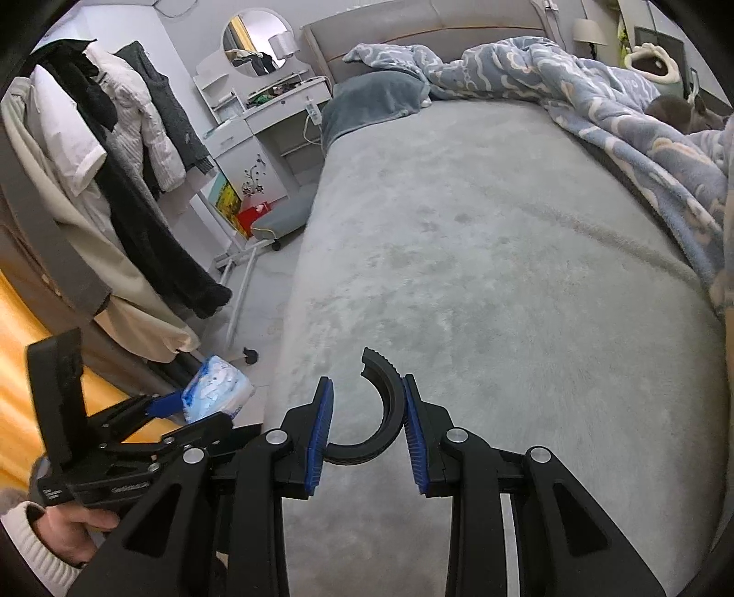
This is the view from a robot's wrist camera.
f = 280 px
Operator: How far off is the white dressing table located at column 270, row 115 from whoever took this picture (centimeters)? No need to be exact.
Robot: 119
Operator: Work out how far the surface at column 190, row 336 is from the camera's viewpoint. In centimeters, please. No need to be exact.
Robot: 59
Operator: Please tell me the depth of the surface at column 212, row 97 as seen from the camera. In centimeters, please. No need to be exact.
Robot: 120
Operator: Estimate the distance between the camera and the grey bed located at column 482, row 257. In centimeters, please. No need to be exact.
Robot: 24
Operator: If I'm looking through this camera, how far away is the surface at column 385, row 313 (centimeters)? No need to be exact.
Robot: 24
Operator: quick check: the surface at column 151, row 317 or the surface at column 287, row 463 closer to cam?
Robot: surface at column 287, row 463
